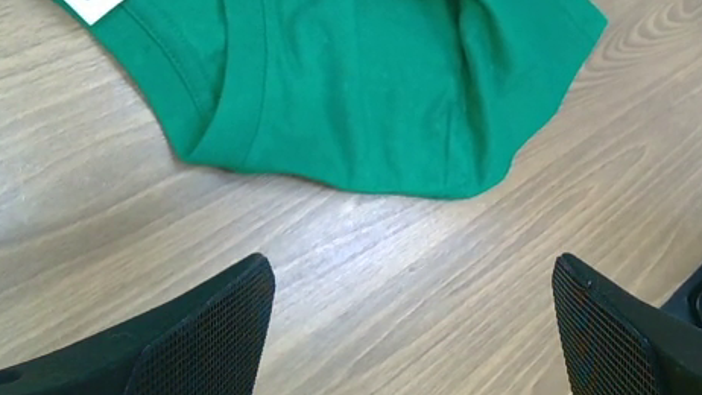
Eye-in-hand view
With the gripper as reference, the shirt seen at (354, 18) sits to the left.
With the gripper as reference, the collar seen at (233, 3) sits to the left.
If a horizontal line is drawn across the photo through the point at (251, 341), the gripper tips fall above it.
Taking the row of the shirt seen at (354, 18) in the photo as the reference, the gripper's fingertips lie below it.
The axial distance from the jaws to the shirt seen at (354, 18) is 182 millimeters.
